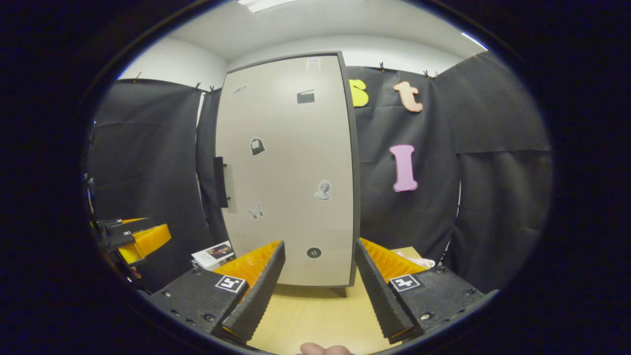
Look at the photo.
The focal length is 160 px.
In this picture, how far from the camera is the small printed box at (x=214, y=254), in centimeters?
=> The depth is 49.6 centimeters.
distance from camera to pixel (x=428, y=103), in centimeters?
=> The camera is 64.3 centimeters from pixel (x=428, y=103).
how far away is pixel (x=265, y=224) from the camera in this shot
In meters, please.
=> Depth: 0.346 meters.
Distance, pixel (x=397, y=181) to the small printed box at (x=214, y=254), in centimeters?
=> approx 93.2 centimeters
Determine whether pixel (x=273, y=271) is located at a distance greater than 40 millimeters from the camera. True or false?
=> true
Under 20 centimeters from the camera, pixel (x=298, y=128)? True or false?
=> false
